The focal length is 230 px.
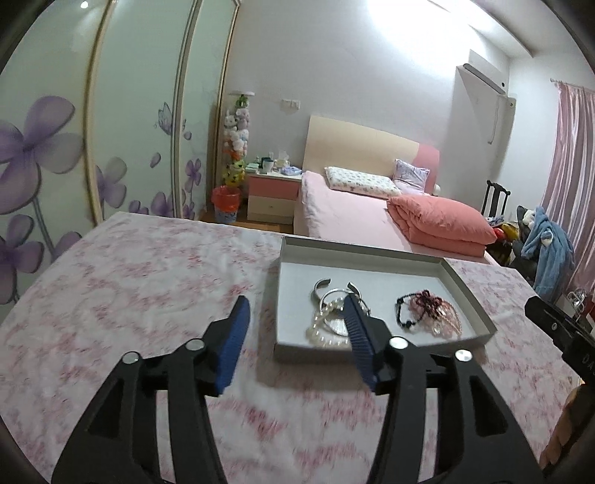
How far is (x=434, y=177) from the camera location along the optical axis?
85.36 inches

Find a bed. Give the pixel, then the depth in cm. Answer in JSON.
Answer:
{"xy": [349, 219], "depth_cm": 136.9}

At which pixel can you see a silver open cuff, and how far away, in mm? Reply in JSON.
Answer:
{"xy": [321, 284], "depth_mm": 325}

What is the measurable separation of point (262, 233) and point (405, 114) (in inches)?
91.67

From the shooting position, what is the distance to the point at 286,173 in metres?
1.98

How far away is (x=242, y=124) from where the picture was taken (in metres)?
1.82

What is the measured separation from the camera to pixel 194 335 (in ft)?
0.72

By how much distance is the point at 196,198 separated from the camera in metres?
1.83

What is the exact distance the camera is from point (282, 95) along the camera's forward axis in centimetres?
187.0

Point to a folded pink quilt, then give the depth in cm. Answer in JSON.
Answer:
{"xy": [438, 219], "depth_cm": 114.6}

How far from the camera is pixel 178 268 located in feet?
1.02

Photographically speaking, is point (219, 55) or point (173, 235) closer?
point (173, 235)

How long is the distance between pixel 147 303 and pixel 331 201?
144.9 centimetres

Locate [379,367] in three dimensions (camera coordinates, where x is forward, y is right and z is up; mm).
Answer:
(69, 29, -44)

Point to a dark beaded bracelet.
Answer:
(405, 315)

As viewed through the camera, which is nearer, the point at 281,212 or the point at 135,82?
the point at 135,82

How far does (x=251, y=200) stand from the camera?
6.661 feet

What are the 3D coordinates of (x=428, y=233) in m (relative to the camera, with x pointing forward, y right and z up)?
(1.164, 0.756, 0.050)

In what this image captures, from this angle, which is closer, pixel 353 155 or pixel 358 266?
pixel 358 266

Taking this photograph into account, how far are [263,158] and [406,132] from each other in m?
1.52

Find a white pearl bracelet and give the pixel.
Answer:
(319, 327)

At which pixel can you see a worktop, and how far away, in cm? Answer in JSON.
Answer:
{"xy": [140, 283], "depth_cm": 26.4}

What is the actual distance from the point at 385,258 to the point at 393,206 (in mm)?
1309
